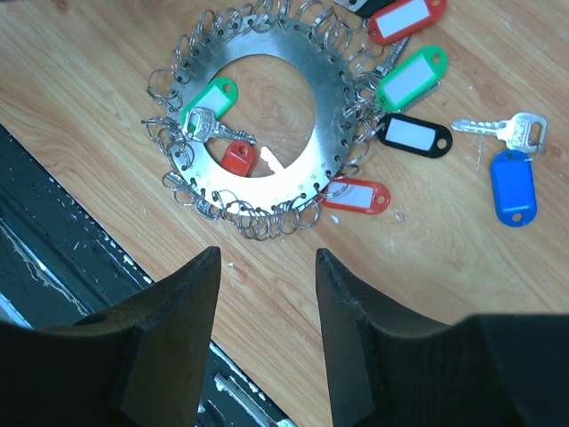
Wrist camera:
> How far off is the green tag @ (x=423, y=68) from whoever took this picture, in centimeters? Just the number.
21.6
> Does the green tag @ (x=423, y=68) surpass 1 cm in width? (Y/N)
Y.
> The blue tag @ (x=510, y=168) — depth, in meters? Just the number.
0.211
